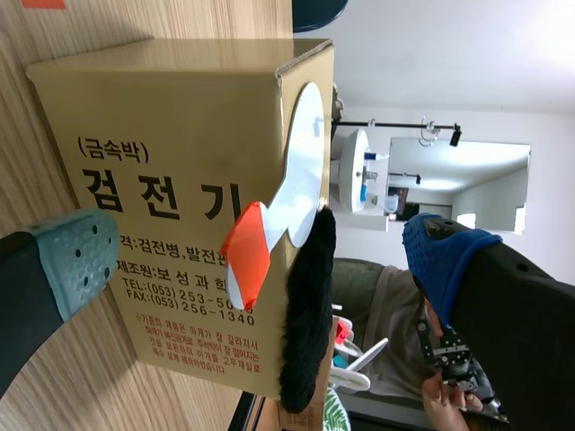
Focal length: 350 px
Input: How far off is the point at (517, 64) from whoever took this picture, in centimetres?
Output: Looks like 168.5 centimeters.
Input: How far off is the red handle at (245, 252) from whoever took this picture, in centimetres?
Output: Looks like 9.5 centimeters.
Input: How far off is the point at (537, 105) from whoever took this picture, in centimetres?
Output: Looks like 207.7 centimeters.
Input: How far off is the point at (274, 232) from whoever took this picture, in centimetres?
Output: Looks like 11.7 centimeters.
